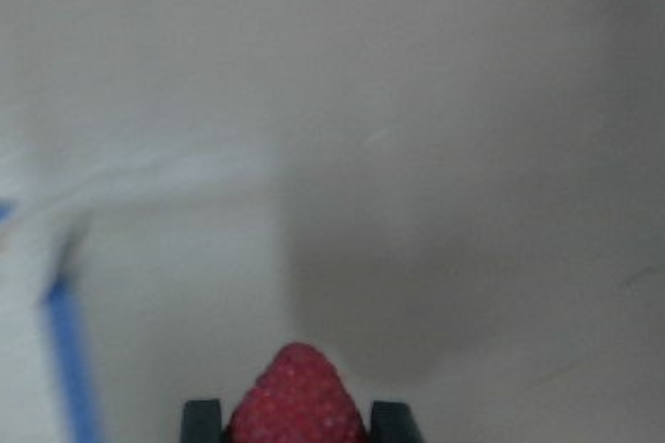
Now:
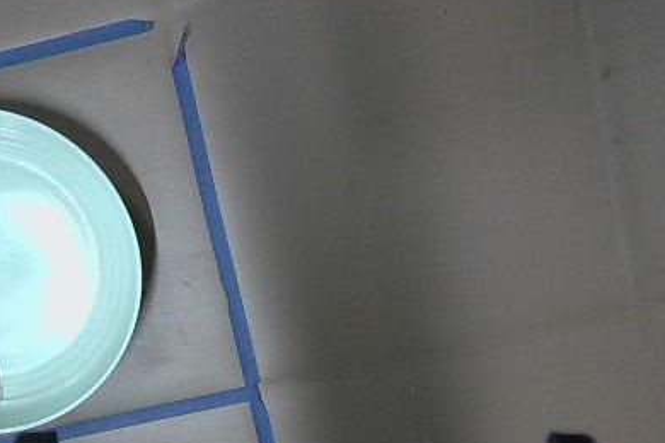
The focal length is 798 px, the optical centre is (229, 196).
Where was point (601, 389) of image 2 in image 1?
out of view
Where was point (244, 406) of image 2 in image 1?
out of view
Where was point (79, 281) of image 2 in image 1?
out of view
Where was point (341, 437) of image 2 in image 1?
out of view
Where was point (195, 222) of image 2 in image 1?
out of view
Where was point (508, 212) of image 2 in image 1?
out of view
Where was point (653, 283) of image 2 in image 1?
out of view
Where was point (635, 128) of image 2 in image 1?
out of view
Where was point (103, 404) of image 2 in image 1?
out of view
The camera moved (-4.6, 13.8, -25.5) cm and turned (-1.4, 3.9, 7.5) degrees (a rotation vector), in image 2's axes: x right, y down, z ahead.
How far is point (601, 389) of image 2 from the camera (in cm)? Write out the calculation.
Same point in image 1: out of view, so can't triangulate
Estimated depth ≈ 48.9 cm
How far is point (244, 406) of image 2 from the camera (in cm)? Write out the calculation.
Same point in image 1: out of view, so can't triangulate
Estimated depth ≈ 49.7 cm
